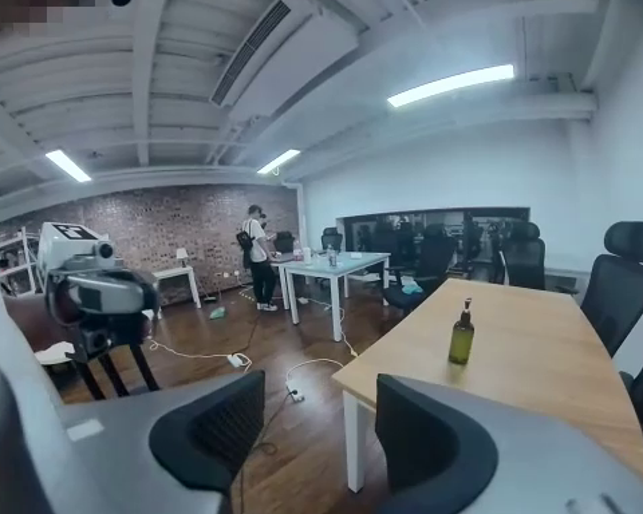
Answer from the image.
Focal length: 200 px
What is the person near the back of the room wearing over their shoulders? A dark backpack
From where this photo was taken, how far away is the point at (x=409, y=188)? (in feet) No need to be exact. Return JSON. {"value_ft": 9}
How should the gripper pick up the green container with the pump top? Grip its body gently, keeping it upright and off the pump
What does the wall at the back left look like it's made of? Brick
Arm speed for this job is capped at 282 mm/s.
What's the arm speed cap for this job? 282 mm/s
